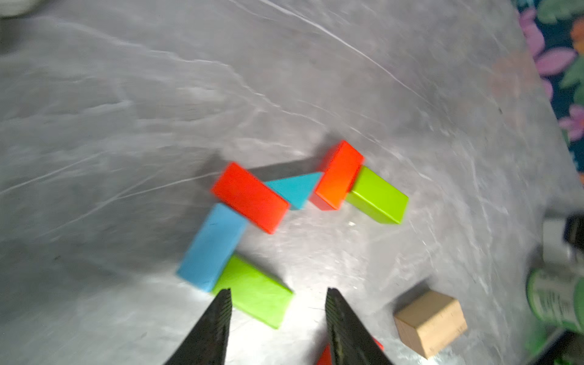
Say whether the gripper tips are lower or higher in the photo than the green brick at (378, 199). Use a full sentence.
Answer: The gripper tips are lower in the photo.
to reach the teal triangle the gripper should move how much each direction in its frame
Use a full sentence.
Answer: Your fingertips get to the teal triangle if you move the hand 0.008 m to the right, 0.003 m up and 0.094 m forward.
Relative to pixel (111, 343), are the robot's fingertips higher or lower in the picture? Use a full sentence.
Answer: In the picture, the robot's fingertips appear higher than pixel (111, 343).
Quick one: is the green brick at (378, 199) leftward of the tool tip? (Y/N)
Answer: N
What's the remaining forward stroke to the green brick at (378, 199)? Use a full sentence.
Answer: Along where the gripper points, the separation between its tips and the green brick at (378, 199) is 0.108 m.
